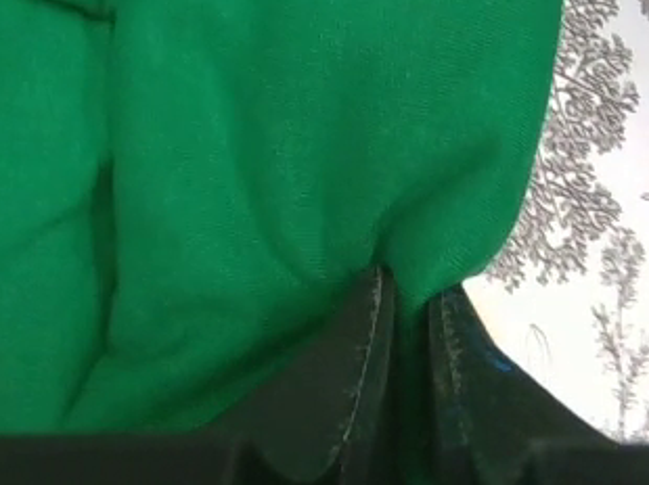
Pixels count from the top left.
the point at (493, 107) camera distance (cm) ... 13
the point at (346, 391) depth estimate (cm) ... 9
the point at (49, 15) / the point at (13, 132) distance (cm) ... 2
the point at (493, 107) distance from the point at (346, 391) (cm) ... 6
